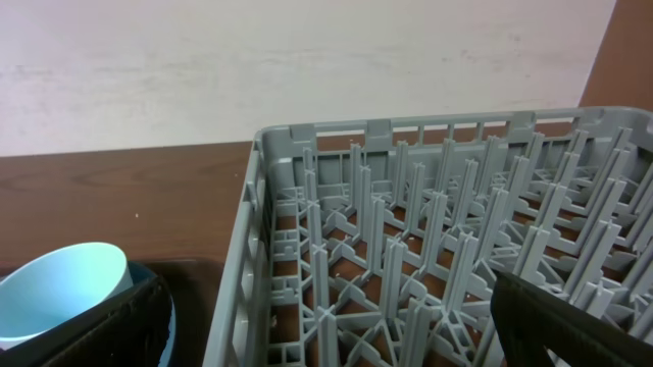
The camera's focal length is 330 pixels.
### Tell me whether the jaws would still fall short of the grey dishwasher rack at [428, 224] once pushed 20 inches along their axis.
No.

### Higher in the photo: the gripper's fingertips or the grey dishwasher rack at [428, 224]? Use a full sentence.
In the photo, the grey dishwasher rack at [428, 224] appears higher than the gripper's fingertips.

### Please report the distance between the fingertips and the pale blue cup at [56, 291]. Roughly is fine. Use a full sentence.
The distance from the fingertips to the pale blue cup at [56, 291] is 23 centimeters.

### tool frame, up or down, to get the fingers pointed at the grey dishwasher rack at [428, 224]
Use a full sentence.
In the gripper frame, pointing straight at the grey dishwasher rack at [428, 224] requires the gripper to move down.

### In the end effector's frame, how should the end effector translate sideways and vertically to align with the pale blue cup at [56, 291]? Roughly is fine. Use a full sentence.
The alignment correction needed for the pale blue cup at [56, 291] in the gripper's frame is 19 centimeters left and 9 centimeters down.

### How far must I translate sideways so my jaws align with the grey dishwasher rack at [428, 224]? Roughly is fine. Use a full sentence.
The left-right offset of the grey dishwasher rack at [428, 224] with respect to the end effector is 10 centimeters right.

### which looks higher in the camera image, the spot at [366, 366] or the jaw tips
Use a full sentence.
The jaw tips are higher in the camera image.

